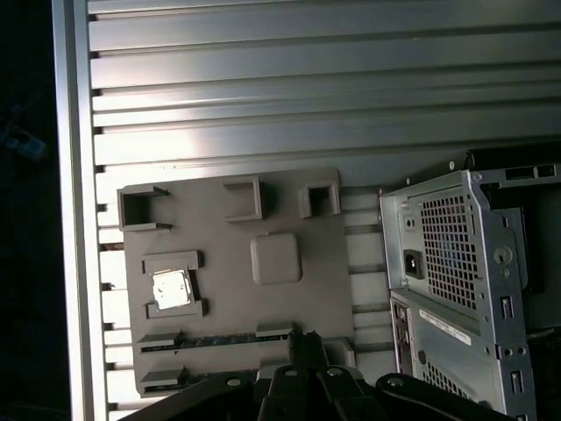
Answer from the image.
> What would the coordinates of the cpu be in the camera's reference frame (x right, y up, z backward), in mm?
(-102, -70, -329)
